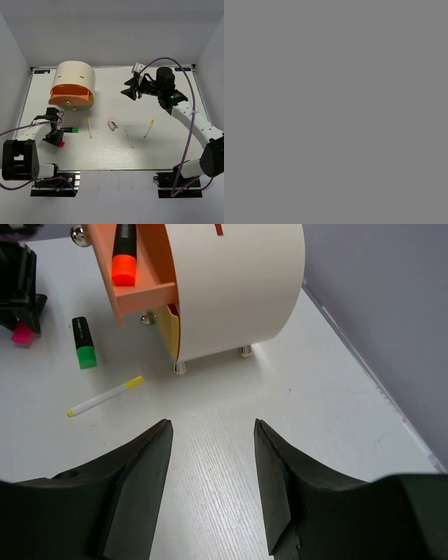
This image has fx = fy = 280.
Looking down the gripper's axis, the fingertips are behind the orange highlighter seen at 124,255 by 0.239 m.
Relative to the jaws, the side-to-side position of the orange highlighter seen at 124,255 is 0.110 m to the left.
